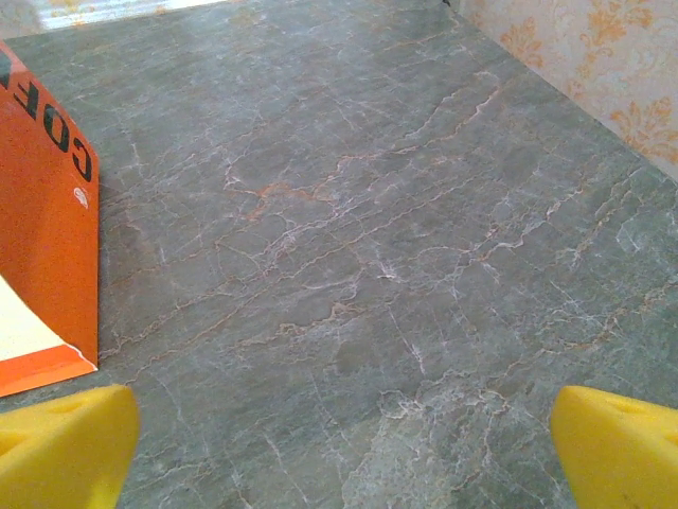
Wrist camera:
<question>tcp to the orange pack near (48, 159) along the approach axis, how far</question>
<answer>Approx. 0.103 meters</answer>
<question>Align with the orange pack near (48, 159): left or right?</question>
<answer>Left</answer>
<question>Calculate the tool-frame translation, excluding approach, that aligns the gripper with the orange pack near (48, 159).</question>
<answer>Left: 0.124 meters, then up: 0.032 meters</answer>
